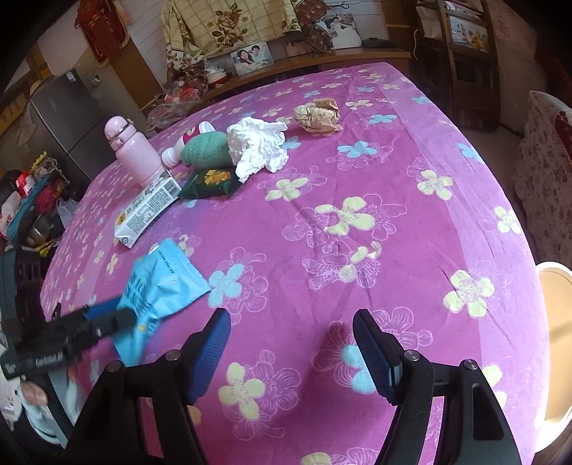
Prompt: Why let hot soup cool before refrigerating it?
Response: Letting it cool a little first keeps it from warming up the other food in the fridge.

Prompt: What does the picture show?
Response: A gripper reaches over a table with a floral purple-pink cover, with a bottle, a carton and crumpled items grouped toward the far left.

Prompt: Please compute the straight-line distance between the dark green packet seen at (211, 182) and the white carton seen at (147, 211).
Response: About 10.7 centimetres.

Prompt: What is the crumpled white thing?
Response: A crumpled tissue

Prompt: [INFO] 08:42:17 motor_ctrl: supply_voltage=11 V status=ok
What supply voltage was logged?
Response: The logged supply voltage was 11 V.

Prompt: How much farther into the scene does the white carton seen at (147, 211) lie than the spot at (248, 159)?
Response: About 3.6 centimetres.

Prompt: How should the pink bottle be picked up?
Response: Grip its body gently, keeping it upright

